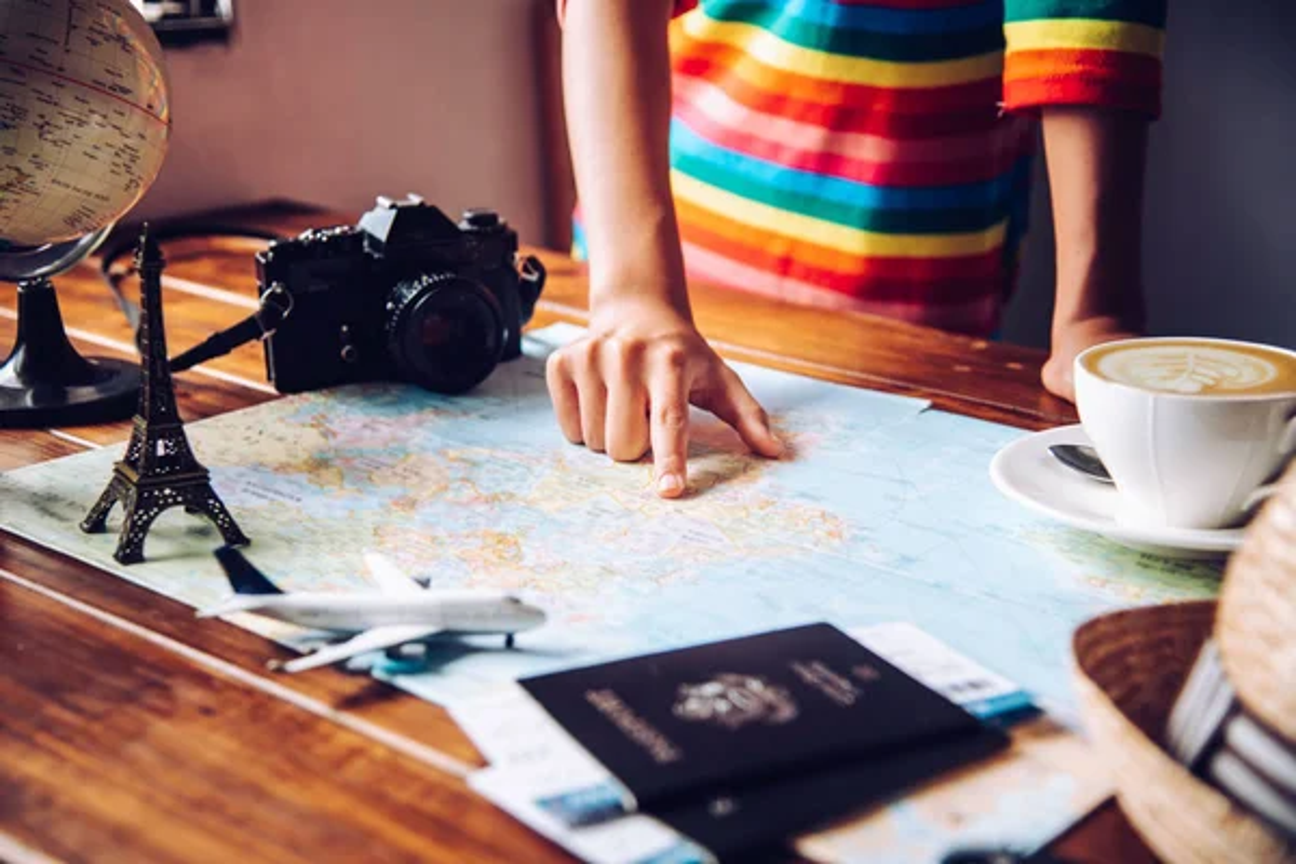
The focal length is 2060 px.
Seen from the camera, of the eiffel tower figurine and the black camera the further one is the black camera.
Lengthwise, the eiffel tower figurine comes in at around 12.9 cm.
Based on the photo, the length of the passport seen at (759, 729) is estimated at 14.8 cm.
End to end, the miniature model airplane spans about 11.8 cm.
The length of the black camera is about 13.6 cm.
